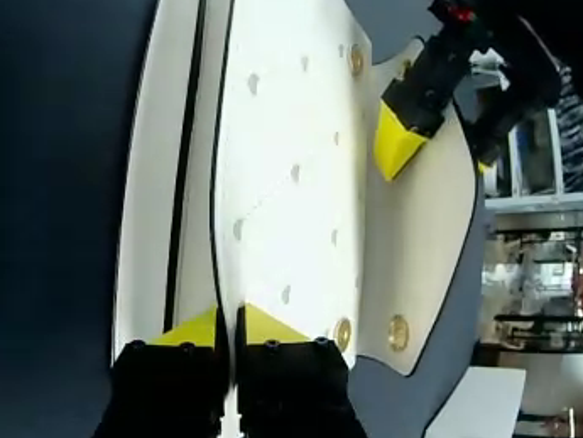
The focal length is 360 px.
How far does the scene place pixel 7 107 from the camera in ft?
0.300

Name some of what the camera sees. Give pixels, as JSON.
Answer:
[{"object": "bag", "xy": [293, 161]}]

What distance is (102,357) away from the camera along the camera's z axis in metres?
0.123

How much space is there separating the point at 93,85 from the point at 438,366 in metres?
0.550

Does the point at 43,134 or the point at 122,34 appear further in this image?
the point at 122,34

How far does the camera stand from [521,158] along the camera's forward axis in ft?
7.556

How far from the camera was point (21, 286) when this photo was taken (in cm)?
9.9

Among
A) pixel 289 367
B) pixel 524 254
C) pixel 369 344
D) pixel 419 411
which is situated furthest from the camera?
pixel 524 254

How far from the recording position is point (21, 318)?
0.098m

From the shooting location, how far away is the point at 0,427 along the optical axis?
86 mm

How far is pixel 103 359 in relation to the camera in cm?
12.3

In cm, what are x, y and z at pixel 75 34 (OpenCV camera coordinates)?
(-8.4, -7.2, 10.8)

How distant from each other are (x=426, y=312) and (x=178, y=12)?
0.618 feet

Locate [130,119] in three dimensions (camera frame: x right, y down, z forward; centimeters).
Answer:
(-6.5, -4.0, 13.1)

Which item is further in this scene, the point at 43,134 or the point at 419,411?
the point at 419,411

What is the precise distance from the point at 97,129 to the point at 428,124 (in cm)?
16.5

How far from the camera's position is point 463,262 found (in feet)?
1.828

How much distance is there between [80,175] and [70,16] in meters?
0.066
